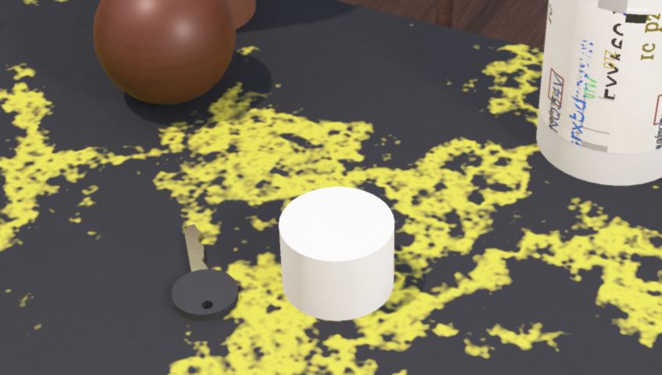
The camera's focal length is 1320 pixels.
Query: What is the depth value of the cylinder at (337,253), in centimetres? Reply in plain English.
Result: The distance from the camera to the cylinder at (337,253) is 42.5 centimeters.
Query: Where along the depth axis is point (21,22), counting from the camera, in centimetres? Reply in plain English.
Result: The distance between the lens and point (21,22) is 59.3 centimeters.
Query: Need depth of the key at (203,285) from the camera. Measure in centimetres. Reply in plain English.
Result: Relative to the camera, the key at (203,285) sits at a depth of 44.9 centimeters.
